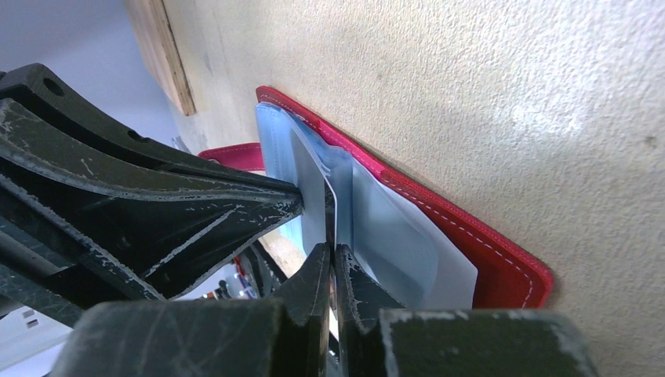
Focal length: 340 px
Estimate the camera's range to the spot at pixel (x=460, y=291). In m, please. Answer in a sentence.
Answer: In this image, the depth of the spot at pixel (x=460, y=291) is roughly 0.097 metres.
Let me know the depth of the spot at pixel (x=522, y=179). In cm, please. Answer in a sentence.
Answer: The spot at pixel (x=522, y=179) is at a depth of 7.7 centimetres.
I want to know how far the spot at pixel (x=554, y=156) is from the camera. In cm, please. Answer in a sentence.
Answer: The camera is separated from the spot at pixel (x=554, y=156) by 6.9 centimetres.
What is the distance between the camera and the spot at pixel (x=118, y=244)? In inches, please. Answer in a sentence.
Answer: The camera sees the spot at pixel (x=118, y=244) at a depth of 5.3 inches.
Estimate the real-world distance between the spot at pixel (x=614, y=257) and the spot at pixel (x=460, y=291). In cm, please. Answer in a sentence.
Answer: In the real scene, the spot at pixel (x=614, y=257) and the spot at pixel (x=460, y=291) are separated by 3.9 centimetres, point to point.
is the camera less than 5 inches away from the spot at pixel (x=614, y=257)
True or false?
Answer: true
